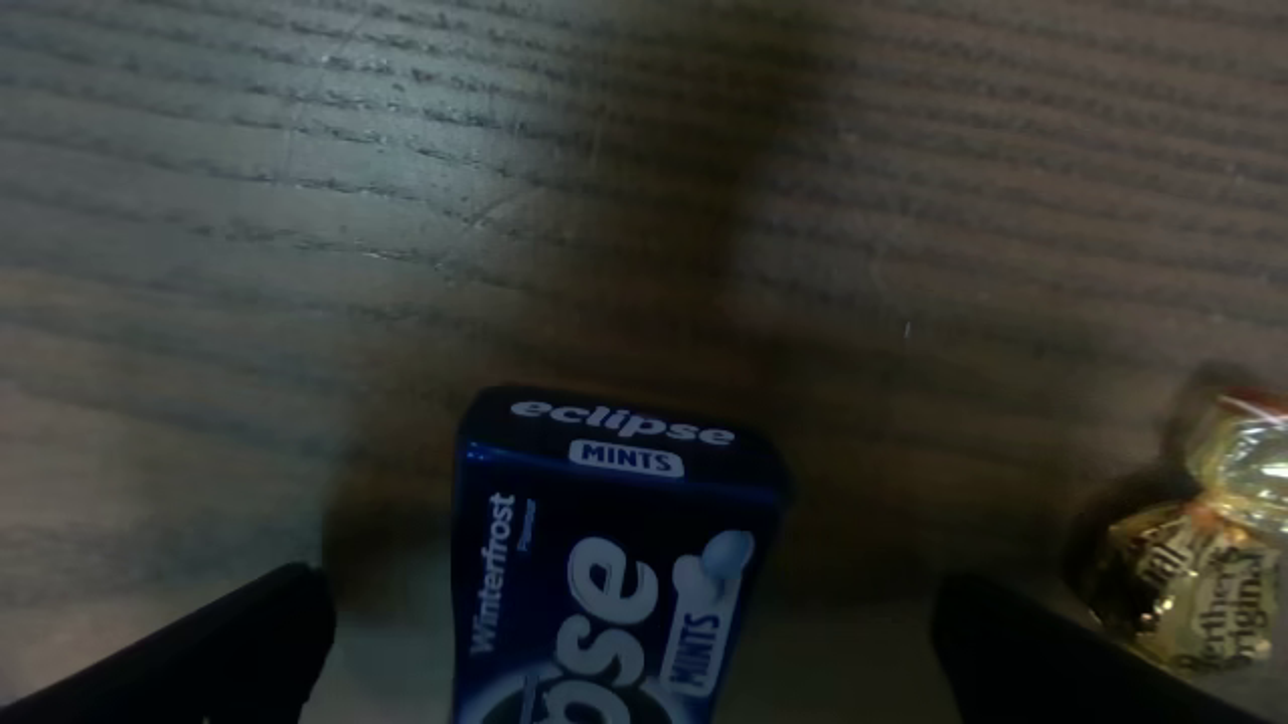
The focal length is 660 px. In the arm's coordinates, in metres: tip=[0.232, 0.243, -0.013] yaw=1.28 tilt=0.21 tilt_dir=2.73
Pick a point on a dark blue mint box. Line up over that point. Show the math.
Dark blue mint box: pixel (602, 584)
Spot straight below the gripper: (642, 570)
Gap right in the picture ≈ -0.005 m
Gap up in the picture ≈ 0.011 m, ignoring height (the point only appears below the landing spot because of the viewpoint)
Picture right, in the arm's axes = (cos(yaw), sin(yaw)) = (cos(1.28), sin(1.28)) = (0.287, 0.958)
Picture up, in the arm's axes = (-sin(yaw), cos(yaw)) = (-0.958, 0.287)
Move = gap right × picture right + gap up × picture up = -0.005 × (0.287, 0.958) + 0.011 × (-0.958, 0.287) = (-0.012, -0.002) m
Goal = tip + move = (0.232, 0.243) + (-0.012, -0.002) = (0.220, 0.241) m
Length of the move = √((-0.012)² + (-0.002)²) = 0.012 m
Lined up before moving (within 0.02 m)? 0.012 < 0.02, so yes
